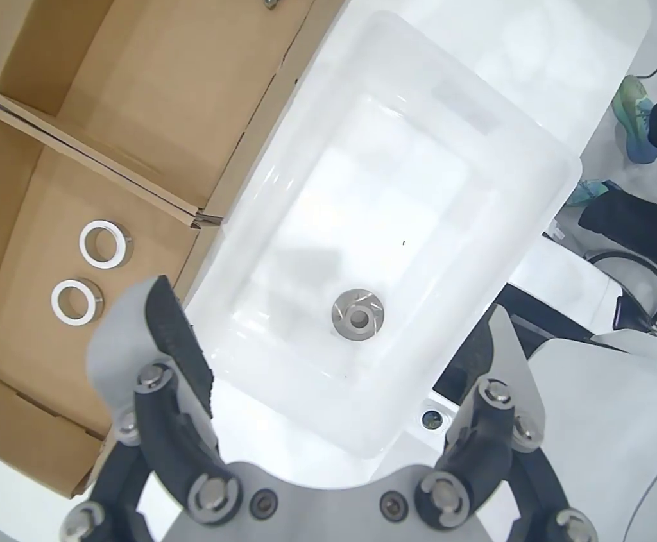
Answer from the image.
<question>Estimate depth: point (321,337).
a. 16.4 cm
b. 33.5 cm</question>
<answer>b</answer>
<question>How far back from the lens is point (4,309)?
a. 61.5 cm
b. 17.3 cm
c. 115.9 cm
d. 32.6 cm</question>
<answer>d</answer>
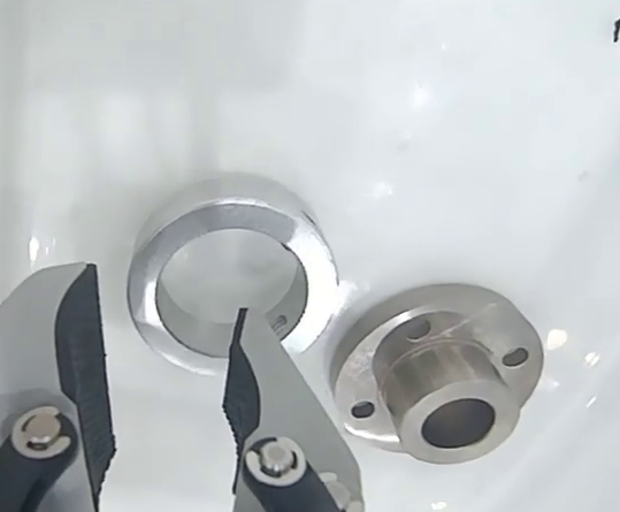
<question>Estimate depth: the flanged hub near (436,388).
a. 22.8 cm
b. 14.7 cm</question>
<answer>b</answer>
<question>How far back from the lens is point (370,196)?
a. 14.4 cm
b. 8.9 cm</question>
<answer>a</answer>
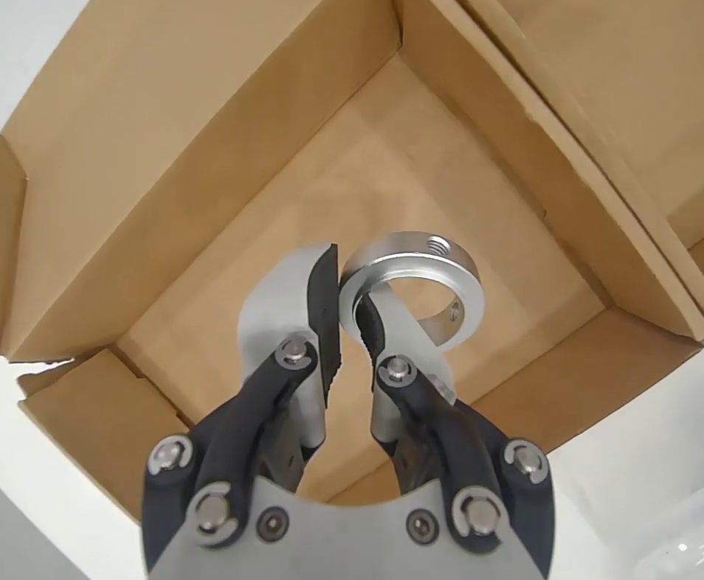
<question>Estimate depth: point (581,431).
a. 17.3 cm
b. 32.7 cm</question>
<answer>a</answer>
<question>How far back from the lens is the silver collar near (462,269)?
a. 10.6 cm
b. 5.1 cm</question>
<answer>a</answer>
